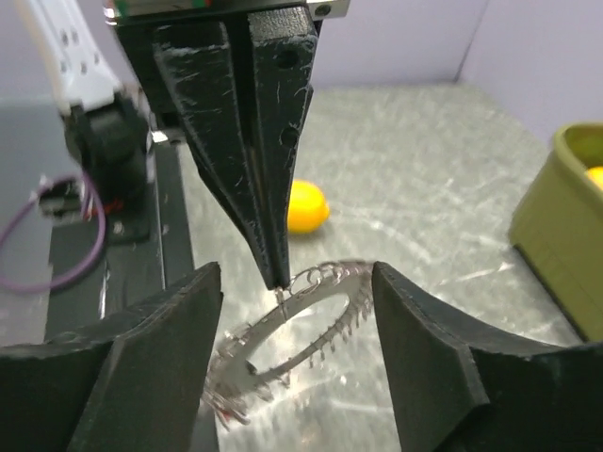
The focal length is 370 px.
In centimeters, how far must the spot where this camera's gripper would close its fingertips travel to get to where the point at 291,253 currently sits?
34.5

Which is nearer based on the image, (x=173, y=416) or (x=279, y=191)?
(x=173, y=416)

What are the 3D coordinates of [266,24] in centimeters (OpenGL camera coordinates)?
(-1.3, 6.2, -11.5)

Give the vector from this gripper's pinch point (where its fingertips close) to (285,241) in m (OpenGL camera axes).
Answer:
(-0.005, 0.011, -0.023)

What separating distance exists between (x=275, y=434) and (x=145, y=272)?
0.239 meters

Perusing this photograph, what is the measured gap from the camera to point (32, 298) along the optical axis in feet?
1.330

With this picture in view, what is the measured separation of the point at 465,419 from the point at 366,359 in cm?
36.5

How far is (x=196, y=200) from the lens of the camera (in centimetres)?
54.1

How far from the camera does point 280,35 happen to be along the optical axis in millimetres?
115

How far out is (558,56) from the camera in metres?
0.694

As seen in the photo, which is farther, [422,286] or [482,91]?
[482,91]

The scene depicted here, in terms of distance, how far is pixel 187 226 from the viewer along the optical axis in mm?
506

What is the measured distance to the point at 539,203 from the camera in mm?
485

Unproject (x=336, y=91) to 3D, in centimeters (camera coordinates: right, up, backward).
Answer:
(6.1, 28.8, -80.1)

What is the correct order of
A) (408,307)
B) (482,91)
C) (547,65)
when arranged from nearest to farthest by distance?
(408,307) → (547,65) → (482,91)

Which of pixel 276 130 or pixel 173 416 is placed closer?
pixel 173 416

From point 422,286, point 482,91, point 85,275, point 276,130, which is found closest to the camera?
point 276,130

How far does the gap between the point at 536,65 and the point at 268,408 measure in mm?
802

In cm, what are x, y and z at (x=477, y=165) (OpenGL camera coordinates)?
(31.0, 10.9, -67.7)

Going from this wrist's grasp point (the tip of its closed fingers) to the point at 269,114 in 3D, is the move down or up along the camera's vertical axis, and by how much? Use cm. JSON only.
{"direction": "up", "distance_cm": 6.0}

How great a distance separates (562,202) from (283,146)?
43.6 cm

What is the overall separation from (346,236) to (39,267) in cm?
38.4

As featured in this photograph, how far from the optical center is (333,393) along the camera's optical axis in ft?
1.245

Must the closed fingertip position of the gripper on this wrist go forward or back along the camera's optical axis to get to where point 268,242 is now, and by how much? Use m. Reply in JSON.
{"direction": "forward", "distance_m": 0.020}

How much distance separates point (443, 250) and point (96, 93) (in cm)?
47.9

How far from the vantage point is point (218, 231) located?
506mm

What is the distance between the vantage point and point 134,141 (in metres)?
0.446
